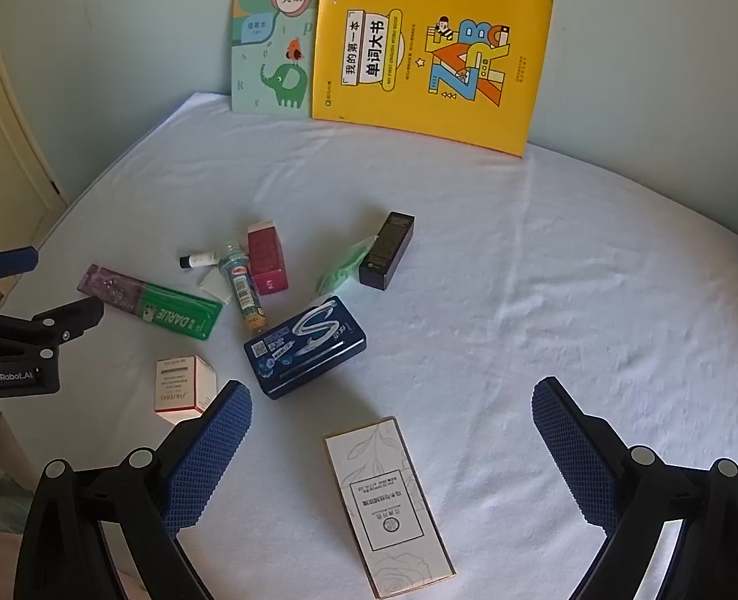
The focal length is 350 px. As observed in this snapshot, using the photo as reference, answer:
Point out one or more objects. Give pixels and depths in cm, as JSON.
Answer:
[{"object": "yellow word book", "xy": [432, 61], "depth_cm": 38.5}, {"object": "green elephant notebook", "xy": [271, 50], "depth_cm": 44.2}]

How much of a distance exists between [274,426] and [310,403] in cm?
3.5

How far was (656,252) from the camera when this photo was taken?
1.091 feet

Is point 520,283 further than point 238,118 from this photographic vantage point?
No

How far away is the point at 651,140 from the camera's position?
1.200 feet

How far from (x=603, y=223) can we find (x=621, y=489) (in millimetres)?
403

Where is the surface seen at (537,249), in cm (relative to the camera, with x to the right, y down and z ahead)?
(17.6, -5.3, 33.8)

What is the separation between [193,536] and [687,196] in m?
0.784

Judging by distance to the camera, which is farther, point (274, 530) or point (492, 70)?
point (492, 70)

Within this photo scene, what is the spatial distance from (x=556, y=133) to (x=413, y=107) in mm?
220

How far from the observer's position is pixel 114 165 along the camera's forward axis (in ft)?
1.583

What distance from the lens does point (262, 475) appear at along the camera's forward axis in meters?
0.232

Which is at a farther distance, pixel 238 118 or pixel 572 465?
pixel 238 118

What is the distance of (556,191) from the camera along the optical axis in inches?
15.32

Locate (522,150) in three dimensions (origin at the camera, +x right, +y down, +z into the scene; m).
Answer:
(0.208, -0.203, 0.418)

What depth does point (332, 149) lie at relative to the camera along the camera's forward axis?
443 mm

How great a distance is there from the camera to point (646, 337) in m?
0.274

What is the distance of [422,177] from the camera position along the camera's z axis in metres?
0.402
